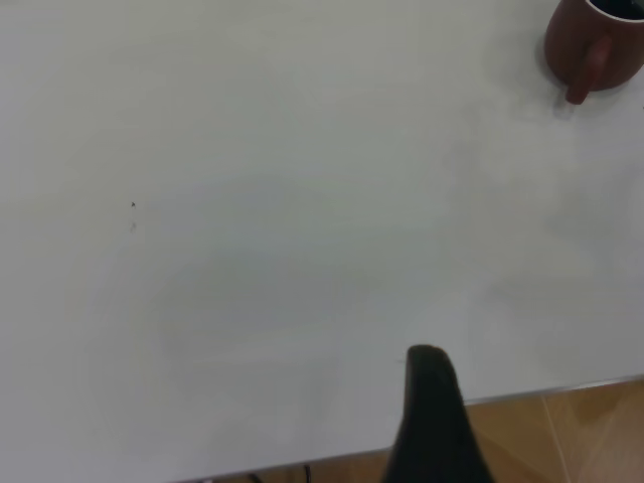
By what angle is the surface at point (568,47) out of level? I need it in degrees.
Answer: 88 degrees.
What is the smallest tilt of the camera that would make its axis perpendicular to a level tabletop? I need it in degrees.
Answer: 26 degrees.
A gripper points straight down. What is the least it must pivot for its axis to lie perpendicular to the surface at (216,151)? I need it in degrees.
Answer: 0 degrees.
